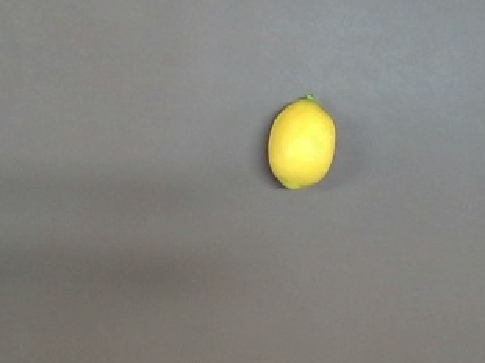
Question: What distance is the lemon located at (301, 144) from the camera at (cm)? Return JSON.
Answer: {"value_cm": 56.8}

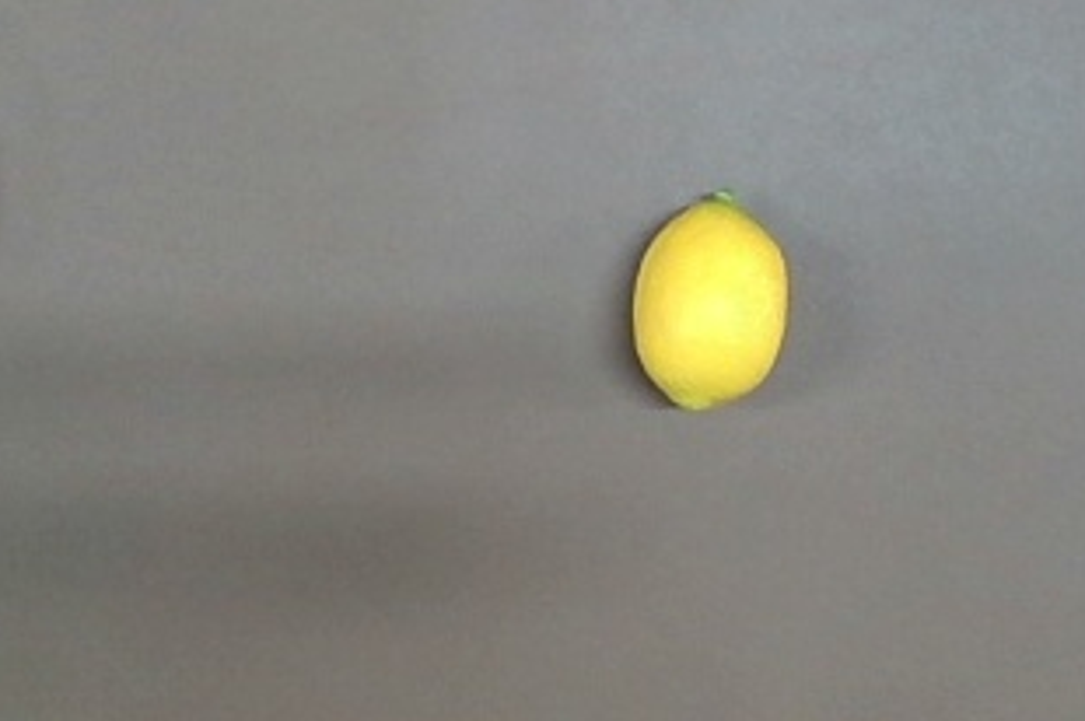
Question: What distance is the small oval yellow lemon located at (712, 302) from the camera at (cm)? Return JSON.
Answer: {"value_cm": 55.1}

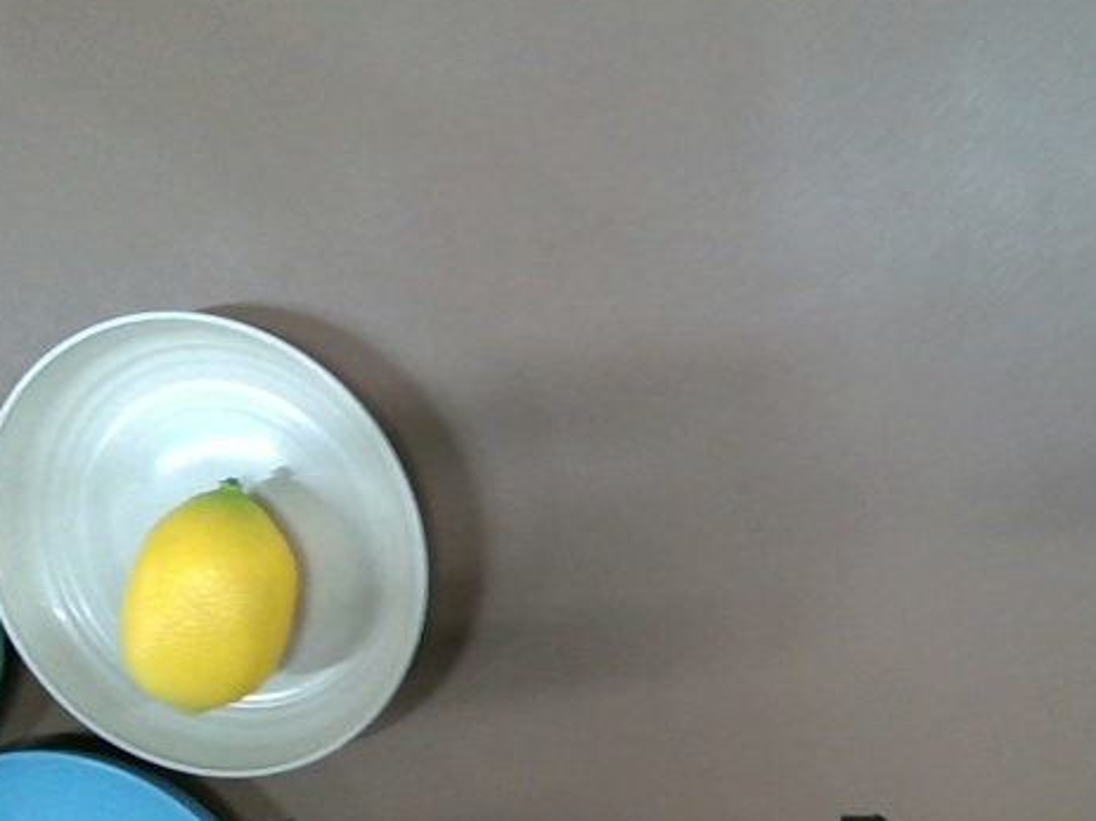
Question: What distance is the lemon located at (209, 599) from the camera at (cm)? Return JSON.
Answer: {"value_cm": 34.0}

